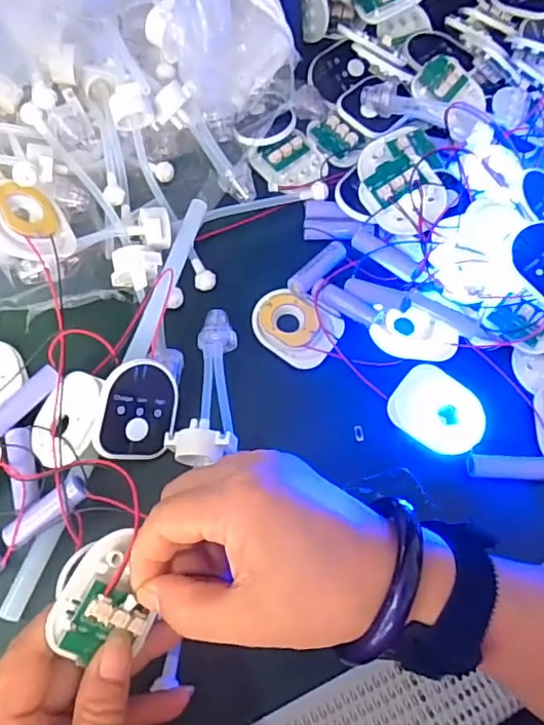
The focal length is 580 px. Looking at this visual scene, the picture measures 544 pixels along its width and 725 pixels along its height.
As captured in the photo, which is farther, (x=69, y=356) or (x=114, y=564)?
(x=69, y=356)

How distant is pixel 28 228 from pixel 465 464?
0.973ft

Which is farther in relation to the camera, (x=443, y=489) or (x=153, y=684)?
(x=443, y=489)

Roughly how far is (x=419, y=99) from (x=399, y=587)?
1.161 feet

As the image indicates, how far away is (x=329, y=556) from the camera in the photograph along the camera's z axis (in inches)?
8.65

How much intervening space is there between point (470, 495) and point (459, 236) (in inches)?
6.43

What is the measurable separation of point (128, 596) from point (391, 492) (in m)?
0.164

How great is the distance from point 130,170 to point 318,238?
0.458 ft

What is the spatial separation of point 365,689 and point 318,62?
43.5 centimetres

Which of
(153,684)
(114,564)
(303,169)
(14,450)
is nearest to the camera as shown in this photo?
(114,564)

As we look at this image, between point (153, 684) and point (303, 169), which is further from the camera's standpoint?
point (303, 169)

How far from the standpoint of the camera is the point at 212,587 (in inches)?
9.19

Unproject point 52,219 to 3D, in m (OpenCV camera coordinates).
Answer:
(-0.136, -0.089, 0.357)

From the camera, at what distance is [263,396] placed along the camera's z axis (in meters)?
0.362

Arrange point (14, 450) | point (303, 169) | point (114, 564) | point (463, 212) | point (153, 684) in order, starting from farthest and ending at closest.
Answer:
point (303, 169) > point (463, 212) > point (14, 450) > point (153, 684) > point (114, 564)

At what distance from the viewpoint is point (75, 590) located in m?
0.245

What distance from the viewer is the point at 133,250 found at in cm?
37.0

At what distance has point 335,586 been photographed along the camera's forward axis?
0.219m

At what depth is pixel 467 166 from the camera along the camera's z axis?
387mm

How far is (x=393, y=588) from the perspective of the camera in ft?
0.734

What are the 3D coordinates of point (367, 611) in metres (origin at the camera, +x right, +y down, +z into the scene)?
(0.037, 0.095, 0.221)

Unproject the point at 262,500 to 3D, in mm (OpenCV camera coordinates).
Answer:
(-4, 53, 219)

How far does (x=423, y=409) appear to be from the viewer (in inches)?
14.30
